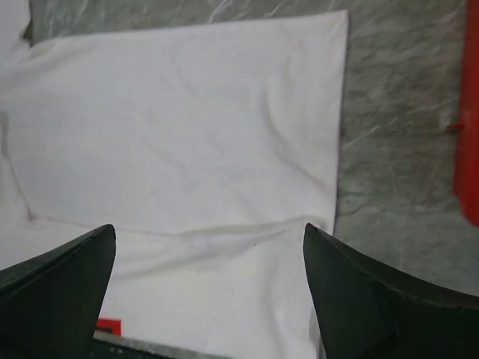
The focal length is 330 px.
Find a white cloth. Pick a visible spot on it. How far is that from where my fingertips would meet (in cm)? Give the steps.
Where the fingertips would meet: pixel (207, 234), depth ~ 14.9 cm
White cloth: pixel (191, 137), depth ~ 34.1 cm
Ahead = object depth - fingertip depth = 34.1 - 14.9 = 19.2 cm
Right of the fingertips ~ -2.4 cm
Down from the fingertips ~ -7.7 cm
Total distance = sqrt(ahead**2 + right**2 + down**2) = sqrt(19.2**2 + (-2.4)**2 + (-7.7)**2) = 20.8 cm
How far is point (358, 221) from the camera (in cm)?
30.2
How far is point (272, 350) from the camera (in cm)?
33.5
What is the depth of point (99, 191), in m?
0.379
